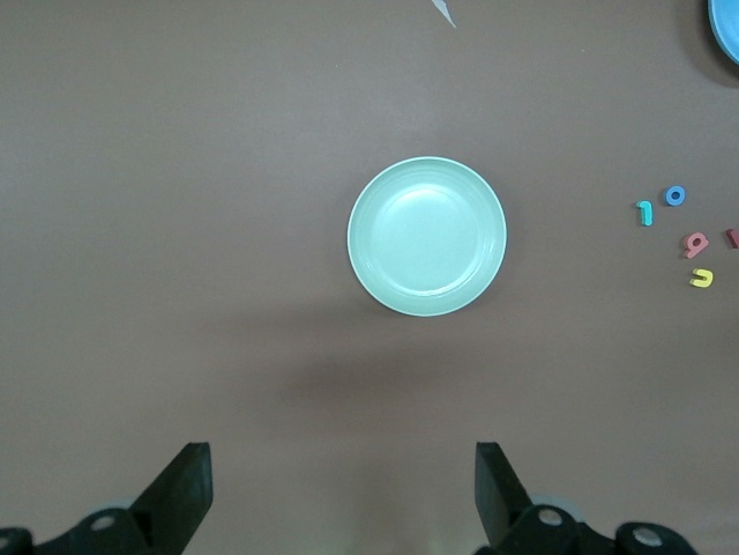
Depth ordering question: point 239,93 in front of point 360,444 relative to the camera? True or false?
true
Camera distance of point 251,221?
56.9 cm
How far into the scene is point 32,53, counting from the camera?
52.8 cm
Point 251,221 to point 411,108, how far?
24.6 cm
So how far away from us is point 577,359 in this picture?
61.4 cm
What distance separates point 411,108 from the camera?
55.2 cm
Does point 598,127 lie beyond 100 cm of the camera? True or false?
false
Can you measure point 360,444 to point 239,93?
48.7 cm
